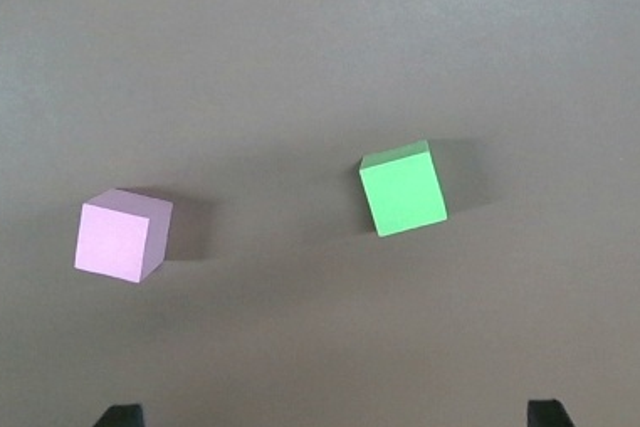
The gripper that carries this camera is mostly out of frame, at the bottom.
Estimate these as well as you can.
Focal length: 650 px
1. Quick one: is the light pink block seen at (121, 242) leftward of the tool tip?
yes
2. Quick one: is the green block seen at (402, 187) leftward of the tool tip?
no
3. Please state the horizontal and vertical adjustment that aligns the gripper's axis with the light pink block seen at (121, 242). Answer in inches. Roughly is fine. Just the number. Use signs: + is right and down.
-8, 2
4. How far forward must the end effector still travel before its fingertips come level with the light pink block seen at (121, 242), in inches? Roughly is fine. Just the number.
15
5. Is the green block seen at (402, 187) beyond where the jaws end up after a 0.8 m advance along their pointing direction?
no
